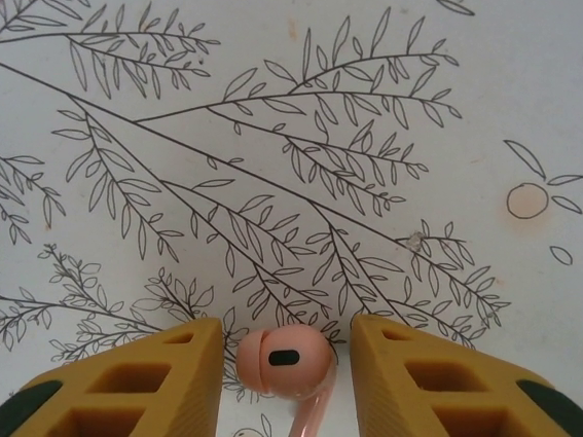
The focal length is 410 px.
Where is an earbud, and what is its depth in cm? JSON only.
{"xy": [287, 362], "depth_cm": 8.4}
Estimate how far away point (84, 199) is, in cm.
9.2
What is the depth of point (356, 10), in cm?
8.0
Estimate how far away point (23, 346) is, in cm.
10.2
